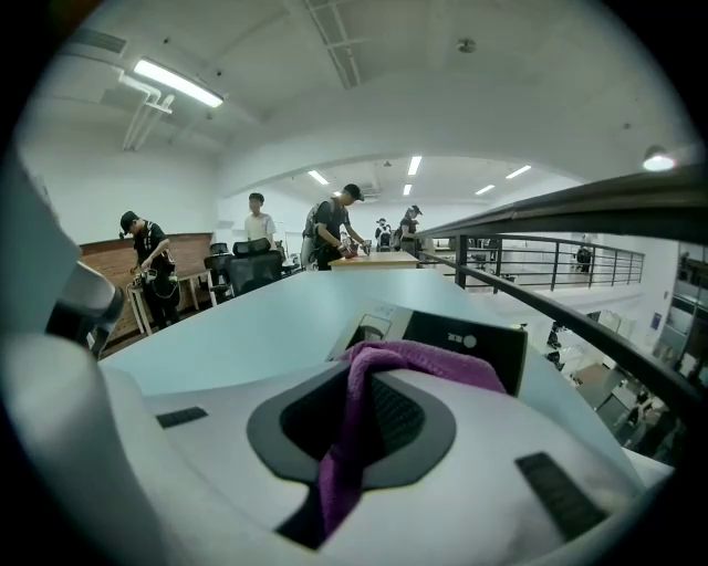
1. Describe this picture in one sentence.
A fisheye view of a bright indoor workspace shows a purple cloth draped over a white and grey device in front, a box on a pale blue table, several people standing further back, and a dark metal railing on the right.
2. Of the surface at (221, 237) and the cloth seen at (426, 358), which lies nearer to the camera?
cloth seen at (426, 358)
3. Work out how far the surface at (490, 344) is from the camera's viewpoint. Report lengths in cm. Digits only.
9.3
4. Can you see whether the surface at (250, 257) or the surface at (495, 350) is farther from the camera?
surface at (250, 257)
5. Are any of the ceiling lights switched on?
Yes, several ceiling lights are on.
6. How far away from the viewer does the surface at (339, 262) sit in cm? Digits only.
156.8
